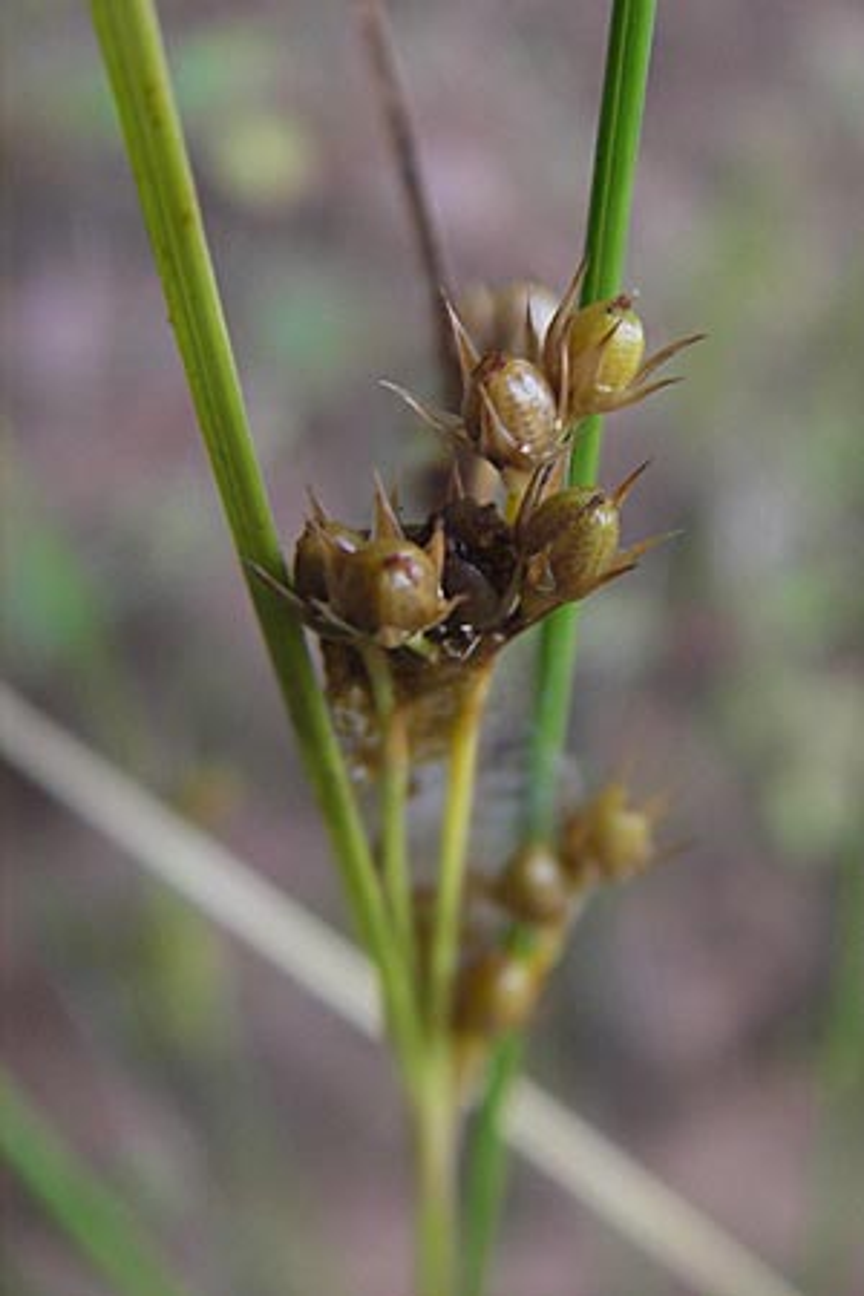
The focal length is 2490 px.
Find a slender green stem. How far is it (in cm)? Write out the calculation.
Pixel: (456, 845)
Edge pixels: (433, 1032), (482, 669)
Size in the image = sqrt((482 - 433)^2 + (1032 - 669)^2) = 366 px
Real size ≈ 1.1 cm
Depth = focal length * real size / size in the image = 2490 * 1.1 / 366 = 7.5 cm
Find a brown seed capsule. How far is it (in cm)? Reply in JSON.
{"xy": [499, 407], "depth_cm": 6.1}
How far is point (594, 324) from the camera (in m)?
0.06
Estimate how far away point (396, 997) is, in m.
0.08
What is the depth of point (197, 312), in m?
0.06
